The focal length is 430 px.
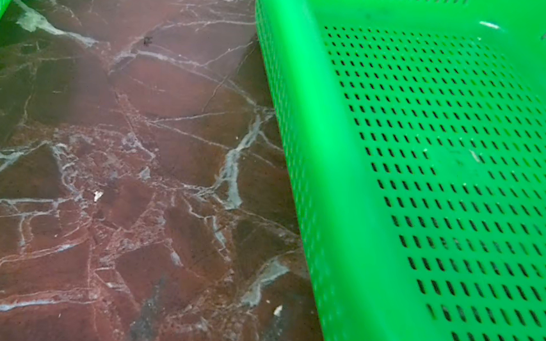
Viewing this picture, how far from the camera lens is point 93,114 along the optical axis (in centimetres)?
24.5

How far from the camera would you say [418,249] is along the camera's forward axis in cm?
23.4

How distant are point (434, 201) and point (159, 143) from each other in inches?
5.85

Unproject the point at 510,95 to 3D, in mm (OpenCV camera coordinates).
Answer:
(146, -44, 349)

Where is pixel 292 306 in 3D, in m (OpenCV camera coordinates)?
(0.007, 0.057, 0.200)

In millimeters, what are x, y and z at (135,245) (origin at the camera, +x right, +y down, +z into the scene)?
(-65, 33, 195)

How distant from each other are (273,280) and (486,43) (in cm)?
27.6

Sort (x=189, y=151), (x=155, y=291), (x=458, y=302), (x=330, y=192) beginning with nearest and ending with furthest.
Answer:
(x=330, y=192)
(x=155, y=291)
(x=458, y=302)
(x=189, y=151)

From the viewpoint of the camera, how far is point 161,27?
32.2cm

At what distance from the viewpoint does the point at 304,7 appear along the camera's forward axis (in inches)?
6.56

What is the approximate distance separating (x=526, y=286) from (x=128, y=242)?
18.4 centimetres

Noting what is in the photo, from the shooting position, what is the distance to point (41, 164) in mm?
209

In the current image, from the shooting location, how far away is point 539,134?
0.326 metres

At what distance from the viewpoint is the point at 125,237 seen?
19.6cm

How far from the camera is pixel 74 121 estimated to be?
0.775 ft

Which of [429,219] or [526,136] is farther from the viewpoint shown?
[526,136]

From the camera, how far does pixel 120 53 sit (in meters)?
0.290

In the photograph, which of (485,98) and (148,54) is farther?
(485,98)

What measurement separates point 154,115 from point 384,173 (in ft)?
0.436

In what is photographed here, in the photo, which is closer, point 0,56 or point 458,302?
point 458,302

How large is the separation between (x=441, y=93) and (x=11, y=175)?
279 mm

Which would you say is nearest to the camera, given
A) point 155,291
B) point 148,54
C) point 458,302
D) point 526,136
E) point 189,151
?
point 155,291

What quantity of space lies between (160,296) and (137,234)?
33mm
